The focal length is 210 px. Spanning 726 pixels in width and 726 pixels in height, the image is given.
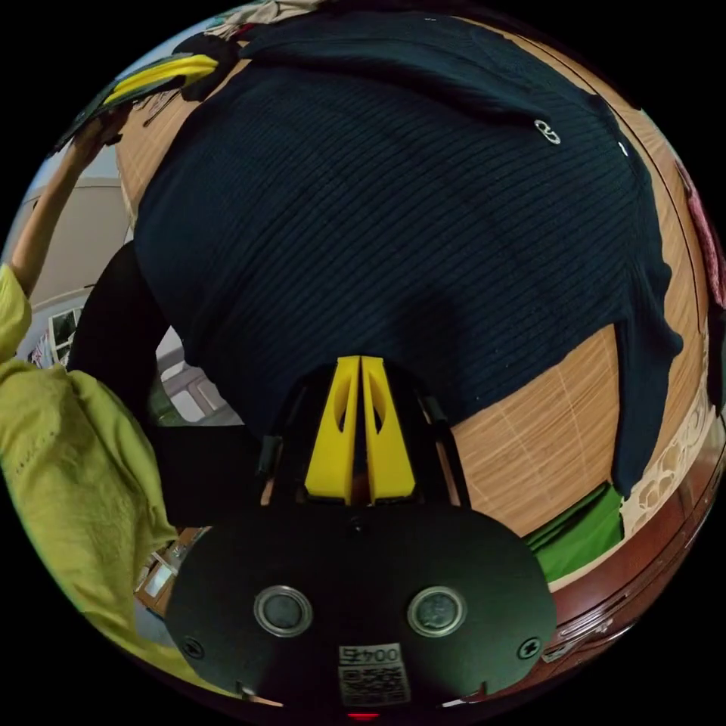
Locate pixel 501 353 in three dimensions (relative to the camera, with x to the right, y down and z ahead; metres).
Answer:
(0.165, -0.016, 0.214)

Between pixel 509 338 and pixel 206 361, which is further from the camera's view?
pixel 206 361

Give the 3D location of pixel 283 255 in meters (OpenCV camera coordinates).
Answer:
(-0.090, -0.133, 0.223)

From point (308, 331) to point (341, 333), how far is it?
1.65 inches

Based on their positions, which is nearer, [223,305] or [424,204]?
[424,204]

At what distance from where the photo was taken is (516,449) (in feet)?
0.87

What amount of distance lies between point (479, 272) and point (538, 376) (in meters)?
0.16

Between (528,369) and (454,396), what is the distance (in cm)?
10.2

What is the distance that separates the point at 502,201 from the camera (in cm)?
15.3

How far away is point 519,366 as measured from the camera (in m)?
0.21

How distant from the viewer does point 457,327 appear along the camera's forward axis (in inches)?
8.56

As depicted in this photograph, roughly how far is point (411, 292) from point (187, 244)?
1.163ft

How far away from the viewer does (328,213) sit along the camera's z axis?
197mm

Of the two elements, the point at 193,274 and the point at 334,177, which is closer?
the point at 334,177

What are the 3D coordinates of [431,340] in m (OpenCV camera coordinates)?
(0.082, -0.030, 0.230)

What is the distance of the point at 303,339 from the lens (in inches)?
10.25

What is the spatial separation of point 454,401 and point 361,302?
6.51 inches

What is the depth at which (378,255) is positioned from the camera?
20.7 cm

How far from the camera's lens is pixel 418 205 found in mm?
178

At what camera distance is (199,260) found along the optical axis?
0.794 ft

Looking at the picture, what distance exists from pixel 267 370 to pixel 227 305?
0.367 ft
